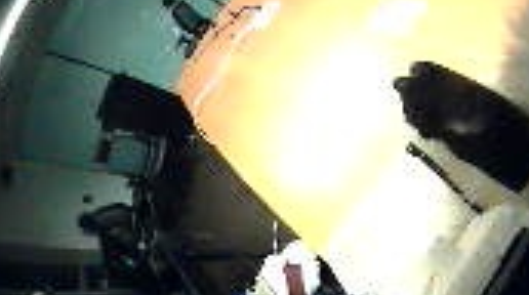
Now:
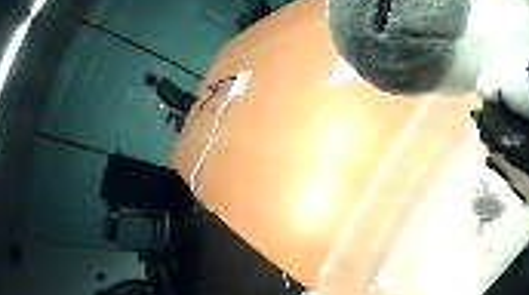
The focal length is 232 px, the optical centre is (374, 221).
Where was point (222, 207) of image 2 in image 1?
[223, 140]
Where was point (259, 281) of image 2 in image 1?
[249, 218]
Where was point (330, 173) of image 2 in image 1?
[351, 124]
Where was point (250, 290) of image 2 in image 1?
[237, 228]
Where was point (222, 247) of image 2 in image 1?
[215, 181]
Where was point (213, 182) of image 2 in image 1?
[218, 113]
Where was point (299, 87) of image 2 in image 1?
[331, 26]
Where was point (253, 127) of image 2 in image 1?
[271, 60]
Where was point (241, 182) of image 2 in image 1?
[248, 117]
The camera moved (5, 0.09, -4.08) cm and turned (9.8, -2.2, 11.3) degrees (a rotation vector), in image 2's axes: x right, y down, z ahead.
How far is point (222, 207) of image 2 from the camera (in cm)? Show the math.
Match in image 1: (223, 140)
Lens distortion: too large to triangulate
Depth ~ 93.1 cm
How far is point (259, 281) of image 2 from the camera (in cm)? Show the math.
Match in image 1: (249, 218)
Lens distortion: too large to triangulate
Depth ~ 201.3 cm
